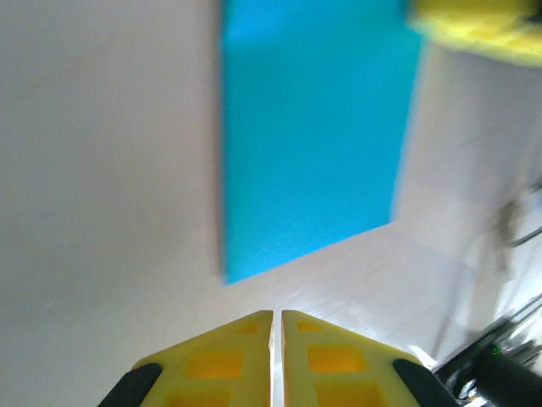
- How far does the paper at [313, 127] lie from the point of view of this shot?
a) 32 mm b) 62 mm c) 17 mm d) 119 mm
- d)
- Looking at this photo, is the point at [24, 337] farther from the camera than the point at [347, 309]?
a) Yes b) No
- b)
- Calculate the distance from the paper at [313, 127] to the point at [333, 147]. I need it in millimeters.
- 14 mm
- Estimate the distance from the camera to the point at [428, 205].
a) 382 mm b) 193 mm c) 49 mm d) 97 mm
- b)
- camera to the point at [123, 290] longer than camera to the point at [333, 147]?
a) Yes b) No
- b)
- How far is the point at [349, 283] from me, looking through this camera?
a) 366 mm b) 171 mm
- b)
